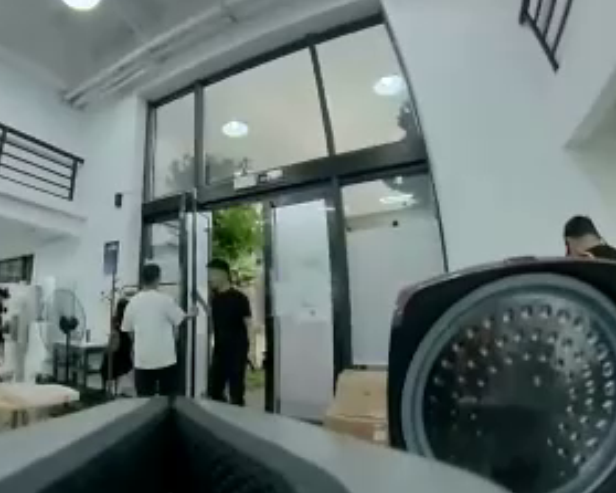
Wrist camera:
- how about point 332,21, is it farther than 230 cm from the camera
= Yes
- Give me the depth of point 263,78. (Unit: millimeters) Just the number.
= 4061
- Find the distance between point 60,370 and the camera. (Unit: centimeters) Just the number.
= 331.0
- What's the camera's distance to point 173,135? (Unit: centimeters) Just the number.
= 435.5
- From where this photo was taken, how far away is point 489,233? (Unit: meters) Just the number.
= 2.862
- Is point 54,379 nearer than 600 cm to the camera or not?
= Yes
